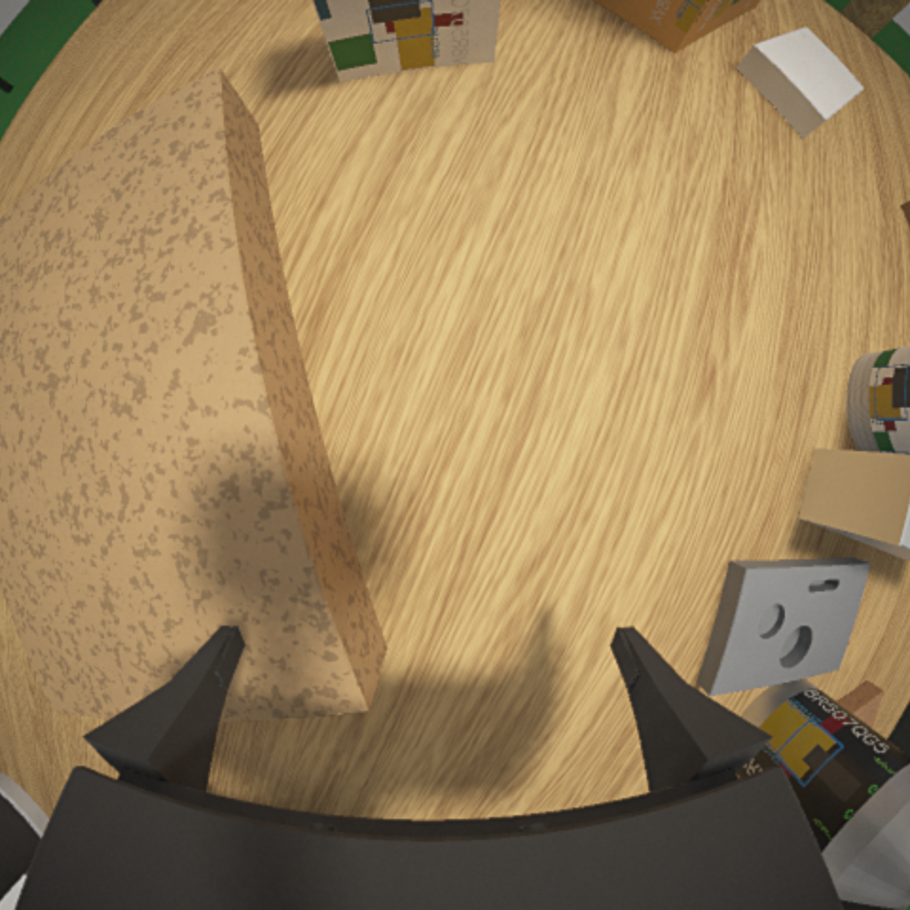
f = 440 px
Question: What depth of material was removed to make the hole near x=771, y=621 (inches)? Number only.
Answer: 0.2

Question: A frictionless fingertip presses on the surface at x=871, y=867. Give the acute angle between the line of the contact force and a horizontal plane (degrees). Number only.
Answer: 31

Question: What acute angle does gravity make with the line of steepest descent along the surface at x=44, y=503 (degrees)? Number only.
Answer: 90

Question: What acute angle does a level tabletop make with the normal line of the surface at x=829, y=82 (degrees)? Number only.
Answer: 90

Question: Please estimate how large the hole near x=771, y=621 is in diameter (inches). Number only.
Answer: 0.6

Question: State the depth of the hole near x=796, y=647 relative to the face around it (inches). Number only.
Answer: 0.4

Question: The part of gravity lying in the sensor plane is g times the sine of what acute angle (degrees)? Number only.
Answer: 3

